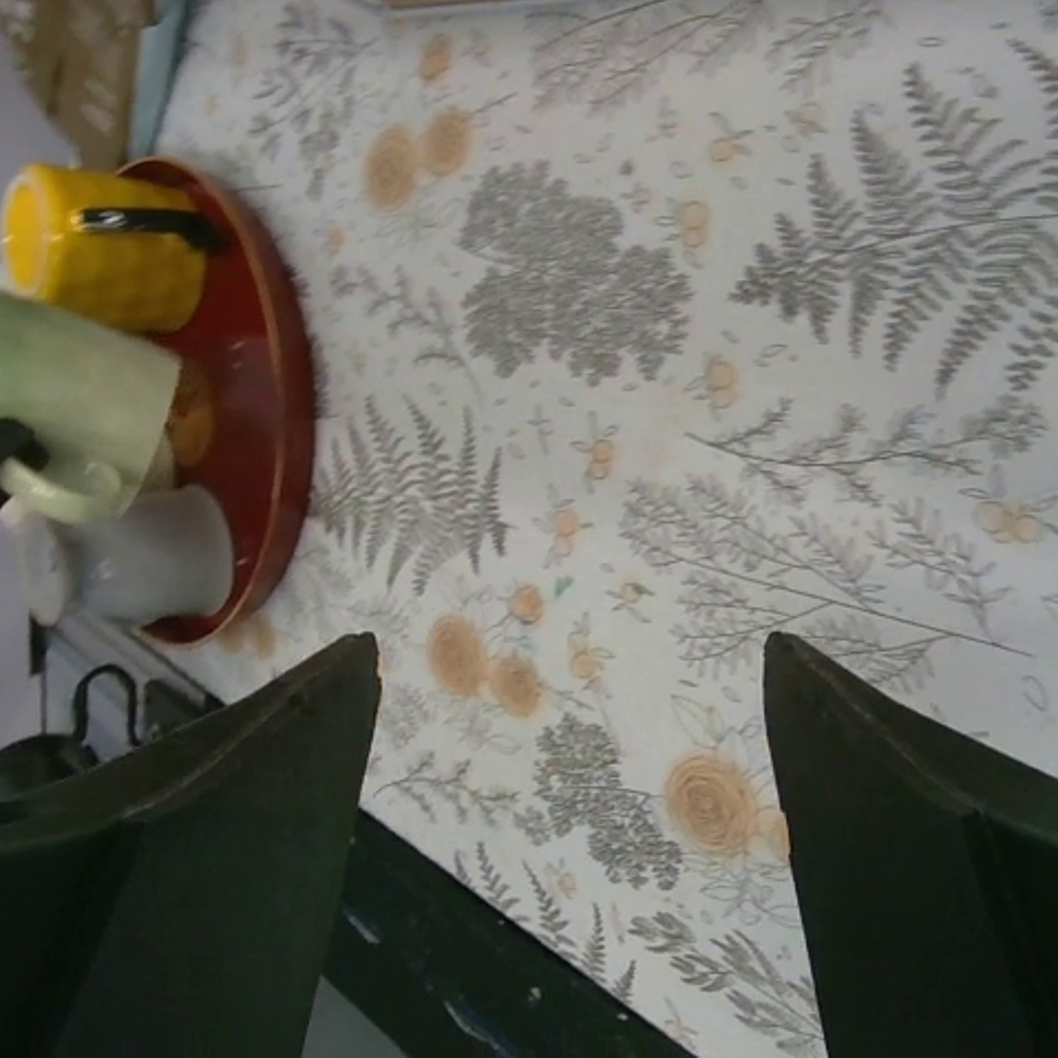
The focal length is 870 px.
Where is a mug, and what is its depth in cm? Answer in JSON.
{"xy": [87, 385], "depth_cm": 37.9}
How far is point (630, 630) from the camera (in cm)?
35.4
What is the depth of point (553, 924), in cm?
39.8
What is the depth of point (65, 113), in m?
0.575
